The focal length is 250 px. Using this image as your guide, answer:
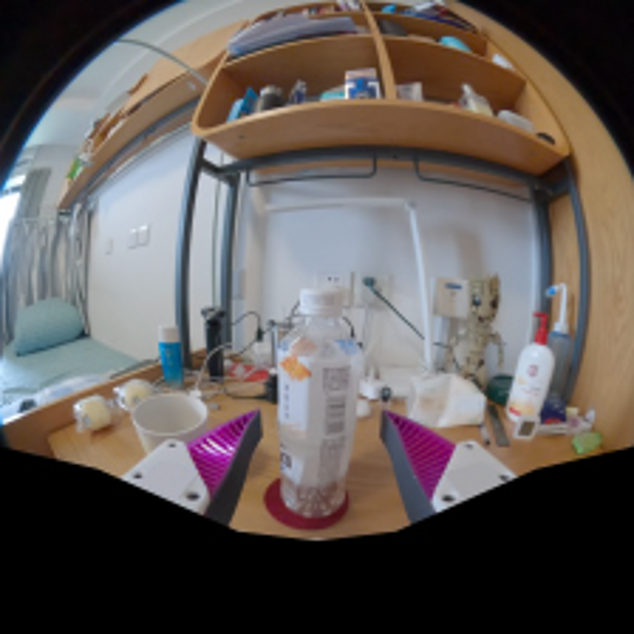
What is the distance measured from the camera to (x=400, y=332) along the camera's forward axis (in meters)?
0.55

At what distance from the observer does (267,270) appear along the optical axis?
618 mm

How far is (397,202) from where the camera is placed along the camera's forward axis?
0.45m

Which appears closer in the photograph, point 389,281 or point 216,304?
point 389,281

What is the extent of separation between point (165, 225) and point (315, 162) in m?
0.60

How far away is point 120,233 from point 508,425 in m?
1.47

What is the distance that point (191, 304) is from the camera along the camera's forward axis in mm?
709

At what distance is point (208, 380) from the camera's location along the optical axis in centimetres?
46.2

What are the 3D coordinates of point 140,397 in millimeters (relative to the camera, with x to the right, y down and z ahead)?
(-282, 130, 298)

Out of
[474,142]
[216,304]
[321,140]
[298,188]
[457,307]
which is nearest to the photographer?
[474,142]

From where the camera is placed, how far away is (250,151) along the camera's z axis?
44.2 centimetres

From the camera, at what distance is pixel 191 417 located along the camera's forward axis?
0.24 meters

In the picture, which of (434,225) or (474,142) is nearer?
(474,142)

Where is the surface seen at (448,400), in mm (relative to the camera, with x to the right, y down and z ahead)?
(205, 134, 334)

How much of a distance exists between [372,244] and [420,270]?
133 millimetres

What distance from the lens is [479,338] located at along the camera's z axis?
1.265 feet

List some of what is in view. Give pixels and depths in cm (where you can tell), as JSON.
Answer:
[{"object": "clear plastic water bottle", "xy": [318, 397]}, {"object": "bench", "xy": [86, 448]}, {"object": "round reddish-brown coaster", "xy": [312, 522], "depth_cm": 16.6}]

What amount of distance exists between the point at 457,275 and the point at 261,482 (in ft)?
1.80
